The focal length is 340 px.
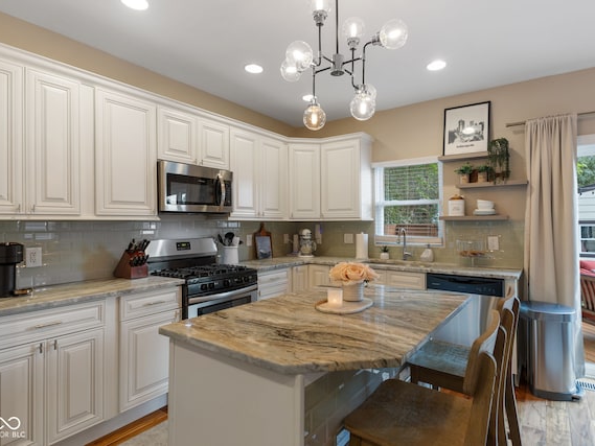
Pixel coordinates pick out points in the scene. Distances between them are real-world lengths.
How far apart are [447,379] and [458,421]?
1.67ft

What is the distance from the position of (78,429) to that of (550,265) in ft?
12.5

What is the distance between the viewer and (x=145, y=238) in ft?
10.0

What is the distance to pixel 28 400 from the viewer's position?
1.96 meters

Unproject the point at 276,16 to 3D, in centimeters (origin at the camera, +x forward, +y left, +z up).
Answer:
(229, 14, 139)

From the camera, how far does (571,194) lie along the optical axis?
9.34 ft

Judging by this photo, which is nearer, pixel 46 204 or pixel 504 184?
pixel 46 204

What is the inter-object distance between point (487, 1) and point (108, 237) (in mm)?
3204

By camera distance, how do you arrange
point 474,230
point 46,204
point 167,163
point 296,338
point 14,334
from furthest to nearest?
point 474,230
point 167,163
point 46,204
point 14,334
point 296,338

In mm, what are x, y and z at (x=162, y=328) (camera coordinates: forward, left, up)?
(1443, 563, -443)

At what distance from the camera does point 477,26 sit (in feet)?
7.66

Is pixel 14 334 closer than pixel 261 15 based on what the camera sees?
Yes

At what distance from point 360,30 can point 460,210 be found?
239 cm

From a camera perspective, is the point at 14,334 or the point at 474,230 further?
the point at 474,230

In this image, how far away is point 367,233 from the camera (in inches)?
166

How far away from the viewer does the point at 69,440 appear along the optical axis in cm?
217

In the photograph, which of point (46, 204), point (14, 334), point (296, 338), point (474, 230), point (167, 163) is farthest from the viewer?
point (474, 230)

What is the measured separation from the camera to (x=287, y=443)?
3.68 ft

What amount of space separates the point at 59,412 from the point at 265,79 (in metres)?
3.00

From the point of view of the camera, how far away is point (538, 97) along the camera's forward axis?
3.14 m

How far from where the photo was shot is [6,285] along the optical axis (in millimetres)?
2087

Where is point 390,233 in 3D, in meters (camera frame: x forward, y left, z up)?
(4.13, -1.15, -0.13)

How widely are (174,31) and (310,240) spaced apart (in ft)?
8.92
